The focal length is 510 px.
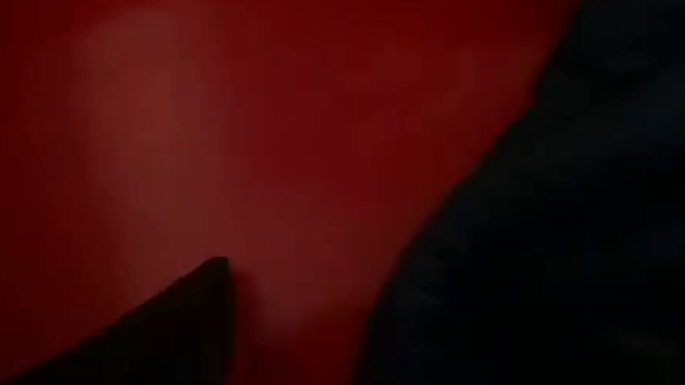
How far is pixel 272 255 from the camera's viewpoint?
106mm

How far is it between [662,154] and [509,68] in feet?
0.11

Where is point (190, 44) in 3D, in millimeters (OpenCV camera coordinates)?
(-36, -35, 117)

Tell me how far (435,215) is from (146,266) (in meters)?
0.06

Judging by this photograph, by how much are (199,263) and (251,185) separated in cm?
2.0

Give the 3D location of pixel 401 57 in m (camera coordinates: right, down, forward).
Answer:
(0.013, -0.030, 0.114)

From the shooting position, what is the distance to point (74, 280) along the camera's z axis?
0.11 meters

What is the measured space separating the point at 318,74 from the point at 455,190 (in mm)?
39

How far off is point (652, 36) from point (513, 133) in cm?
3.0

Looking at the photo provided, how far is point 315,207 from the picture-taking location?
10.8 cm

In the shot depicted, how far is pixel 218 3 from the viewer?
118mm

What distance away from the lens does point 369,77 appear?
4.45 inches

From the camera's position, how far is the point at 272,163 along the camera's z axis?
109mm

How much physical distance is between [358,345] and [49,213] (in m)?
0.07

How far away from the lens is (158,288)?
10.8 cm

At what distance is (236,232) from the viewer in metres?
0.11

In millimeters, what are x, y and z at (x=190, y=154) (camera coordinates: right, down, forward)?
(-34, -8, 110)

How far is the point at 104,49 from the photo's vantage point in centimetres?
11.6
